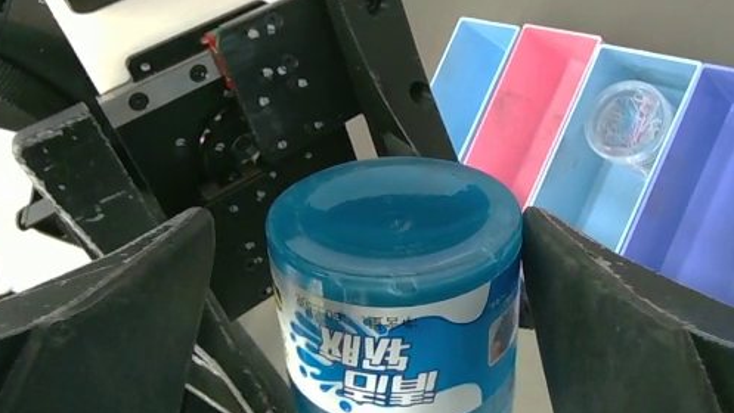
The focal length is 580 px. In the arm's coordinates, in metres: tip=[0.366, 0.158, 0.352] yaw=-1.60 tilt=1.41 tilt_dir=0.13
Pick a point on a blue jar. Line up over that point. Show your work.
Blue jar: at (396, 250)
Spot straight below the gripper: (366, 218)
Error right in the picture: about 0.019 m
Error up in the picture: about -0.014 m
Picture right, in the arm's axes = (cos(yaw), sin(yaw)) = (cos(-1.60), sin(-1.60)) = (-0.029, -1.000)
Picture up, in the arm's axes = (-sin(yaw), cos(yaw)) = (1.000, -0.029)
Move = error right * picture right + error up * picture up = 0.019 * (-0.029, -1.000) + (-0.014) * (1.000, -0.029) = (-0.015, -0.019) m
Goal = tip + move = (0.366, 0.158) + (-0.015, -0.019) = (0.351, 0.139) m
Length of the move = sqrt((-0.015)^2 + (-0.019)^2) = 0.024 m
Already lined up (within 0.02 m)? 0.024 >= 0.02, so no
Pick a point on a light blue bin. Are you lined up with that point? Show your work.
Light blue bin: at (592, 193)
Spot straight below the gripper: (366, 218)
Error right in the picture: about -0.066 m (measured parallel to the ground, though from here the point appears right of the landing spot)
Error up in the picture: about 0.122 m
Picture right, in the arm's axes = (cos(yaw), sin(yaw)) = (cos(-1.60), sin(-1.60)) = (-0.029, -1.000)
Picture up, in the arm's axes = (-sin(yaw), cos(yaw)) = (1.000, -0.029)
Move = error right * picture right + error up * picture up = -0.066 * (-0.029, -1.000) + 0.122 * (1.000, -0.029) = (0.124, 0.062) m
Goal = tip + move = (0.366, 0.158) + (0.124, 0.062) = (0.490, 0.220) m
Length of the move = sqrt(0.124^2 + 0.062^2) = 0.139 m
Lined up (within 0.02 m)? 0.139 >= 0.02, so no
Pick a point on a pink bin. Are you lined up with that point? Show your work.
Pink bin: at (544, 77)
Spot straight below the gripper: (366, 218)
Error right in the picture: about -0.080 m (measured parallel to the ground, though from here the point appears right of the landing spot)
Error up in the picture: about 0.227 m
Picture right, in the arm's axes = (cos(yaw), sin(yaw)) = (cos(-1.60), sin(-1.60)) = (-0.029, -1.000)
Picture up, in the arm's axes = (-sin(yaw), cos(yaw)) = (1.000, -0.029)
Move = error right * picture right + error up * picture up = -0.080 * (-0.029, -1.000) + 0.227 * (1.000, -0.029) = (0.229, 0.073) m
Goal = tip + move = (0.366, 0.158) + (0.229, 0.073) = (0.595, 0.231) m
Length of the move = sqrt(0.229^2 + 0.073^2) = 0.240 m
Lined up (within 0.02 m)? 0.240 >= 0.02, so no
